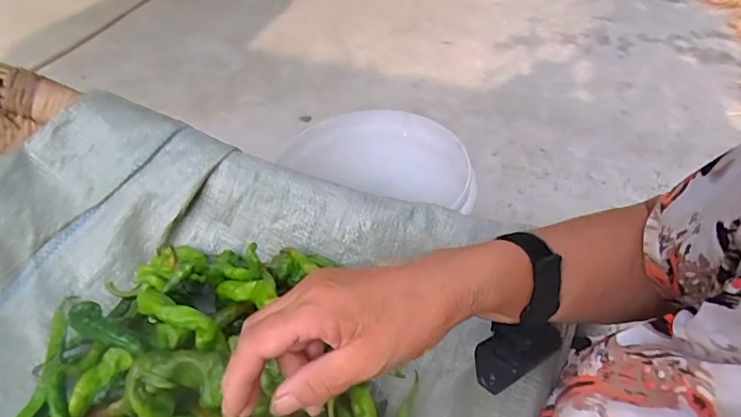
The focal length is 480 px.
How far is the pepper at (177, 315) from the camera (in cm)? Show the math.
Edge pixels: (138, 293), (214, 339)
True span ≈ 6.6 cm
Span in pixels = sqrt((214 - 138)^2 + (339 - 293)^2) = 89 px
Depth = focal length * true span / span in pixels = 480 * 6.6 / 89 = 35.6 cm
